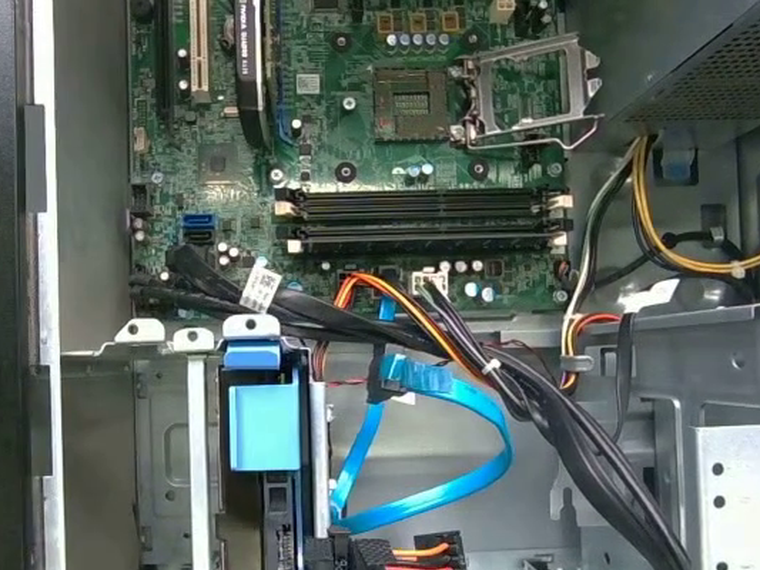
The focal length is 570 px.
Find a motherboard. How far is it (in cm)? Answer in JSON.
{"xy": [293, 146], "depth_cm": 31.2}
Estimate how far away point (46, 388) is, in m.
0.16
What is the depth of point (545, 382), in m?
0.26
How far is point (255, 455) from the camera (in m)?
0.17
